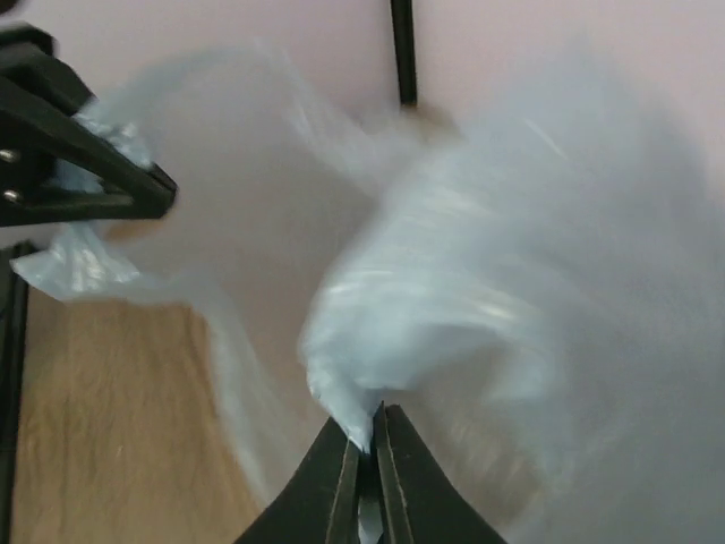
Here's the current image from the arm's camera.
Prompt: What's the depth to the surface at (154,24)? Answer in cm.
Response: It's 64 centimeters away.

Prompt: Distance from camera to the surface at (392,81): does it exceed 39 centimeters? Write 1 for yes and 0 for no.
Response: 1

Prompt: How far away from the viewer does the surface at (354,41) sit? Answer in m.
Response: Approximately 0.80 meters.

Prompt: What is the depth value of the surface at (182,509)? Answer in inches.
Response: Looks like 14 inches.

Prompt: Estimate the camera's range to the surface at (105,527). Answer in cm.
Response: About 35 centimeters.

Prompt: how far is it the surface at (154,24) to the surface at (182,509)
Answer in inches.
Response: They're about 25 inches apart.

